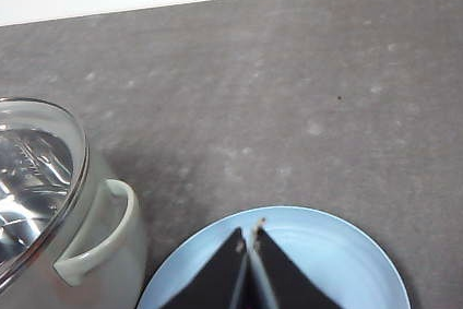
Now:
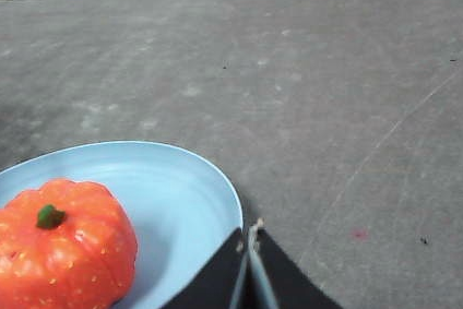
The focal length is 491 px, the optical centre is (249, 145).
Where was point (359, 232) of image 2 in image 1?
out of view
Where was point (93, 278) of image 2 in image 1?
out of view
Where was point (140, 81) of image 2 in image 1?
[263, 117]
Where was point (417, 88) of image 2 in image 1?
out of view
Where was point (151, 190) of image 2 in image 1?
[309, 250]
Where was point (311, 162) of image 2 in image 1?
[448, 215]
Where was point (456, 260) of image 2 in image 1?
out of view
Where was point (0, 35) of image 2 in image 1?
[117, 61]
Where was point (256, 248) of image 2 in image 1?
on the gripper
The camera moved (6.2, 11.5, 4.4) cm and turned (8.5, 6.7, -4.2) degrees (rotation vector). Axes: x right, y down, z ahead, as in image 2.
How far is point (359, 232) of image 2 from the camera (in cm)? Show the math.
Match in image 1: out of view, so can't triangulate
Depth ≈ 29.7 cm
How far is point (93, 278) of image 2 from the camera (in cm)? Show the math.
Match in image 1: out of view, so can't triangulate
Depth ≈ 23.5 cm
